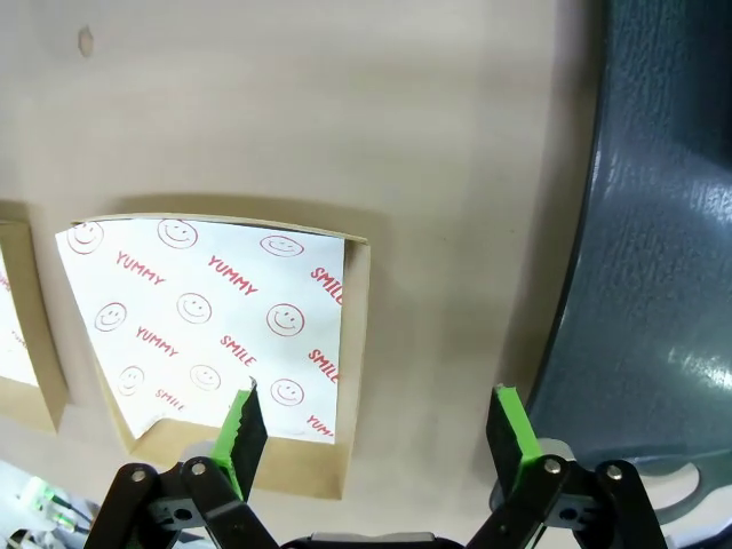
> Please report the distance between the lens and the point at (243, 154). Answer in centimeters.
About 16 cm from the camera.
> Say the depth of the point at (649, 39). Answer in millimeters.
I'd estimate 127 mm.
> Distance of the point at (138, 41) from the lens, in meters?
The camera is 0.14 m from the point at (138, 41).
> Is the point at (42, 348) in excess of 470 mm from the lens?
No.
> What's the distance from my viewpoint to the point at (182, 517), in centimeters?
I'd say 8 cm.
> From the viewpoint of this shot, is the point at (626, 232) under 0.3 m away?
Yes.
